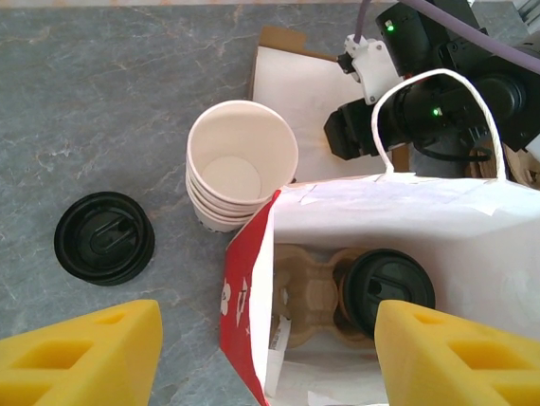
<question>distance camera the gift bag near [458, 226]
(Unit: m)</question>
<answer>0.312 metres.</answer>
<question>For alignment with the cardboard carrier, would you move the gripper left or right?</question>
<answer>Right.</answer>
<question>Which way is the takeout coffee from the fingertips, left or right, and how far? (Unit: m)</question>
<answer>0.113 metres right.</answer>
<question>The takeout coffee — how far ahead of the fingertips along the approach axis? (Unit: m)</question>
<answer>0.199 metres.</answer>
<question>What direction, left or right, puts the gripper in line with the gift bag?</question>
<answer>Right.</answer>
